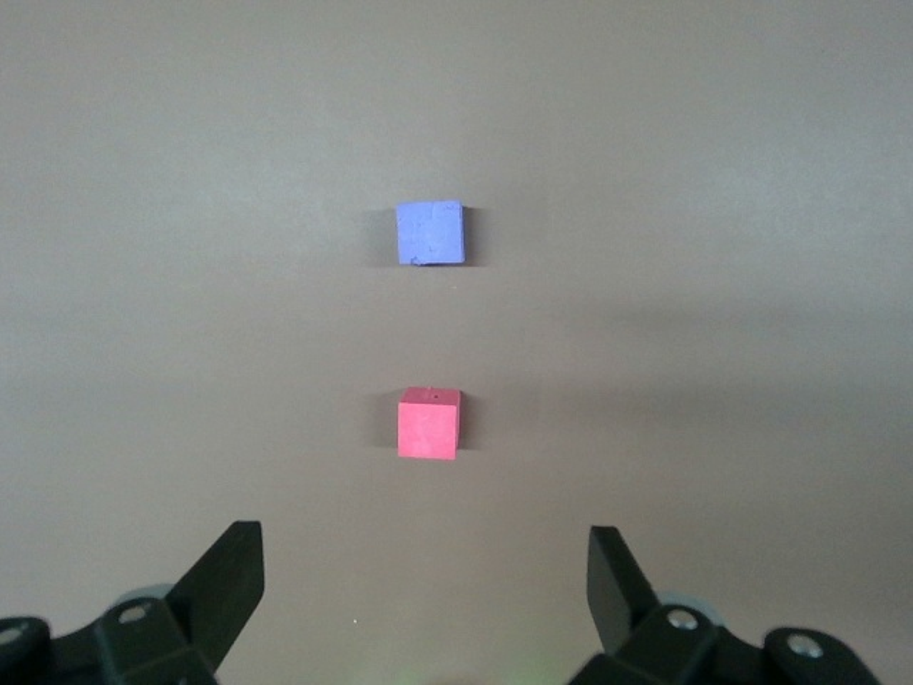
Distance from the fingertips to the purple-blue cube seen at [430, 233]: 40.7 centimeters.
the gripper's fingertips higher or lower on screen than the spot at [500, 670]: Higher.
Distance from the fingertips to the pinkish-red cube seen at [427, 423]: 40.4 centimeters.
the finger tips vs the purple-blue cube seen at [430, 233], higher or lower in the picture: Lower.
